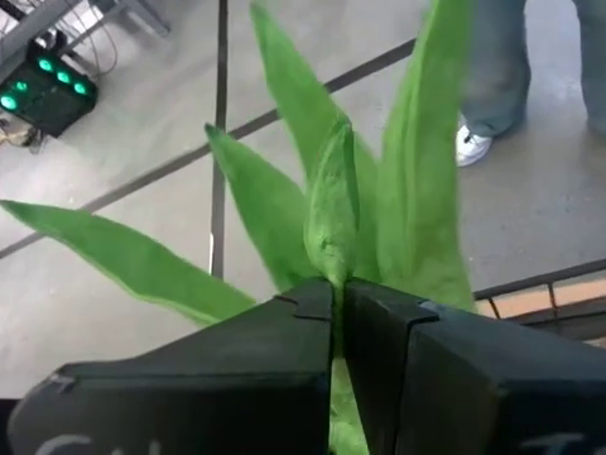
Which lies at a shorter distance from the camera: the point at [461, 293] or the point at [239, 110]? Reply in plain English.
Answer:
Closer: the point at [461, 293]
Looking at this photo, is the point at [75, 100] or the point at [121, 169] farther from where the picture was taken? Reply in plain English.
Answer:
My answer is the point at [75, 100].
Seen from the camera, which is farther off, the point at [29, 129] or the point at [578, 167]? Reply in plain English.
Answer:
The point at [29, 129], it's more distant.
